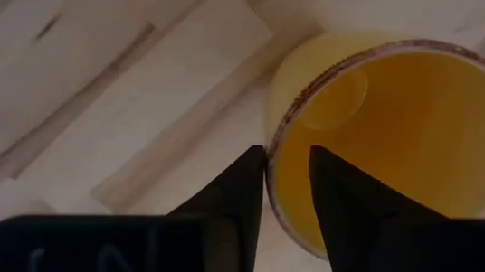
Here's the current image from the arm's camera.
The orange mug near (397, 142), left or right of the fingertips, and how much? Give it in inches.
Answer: 2.3 right
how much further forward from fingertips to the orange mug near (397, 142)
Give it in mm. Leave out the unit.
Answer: 38
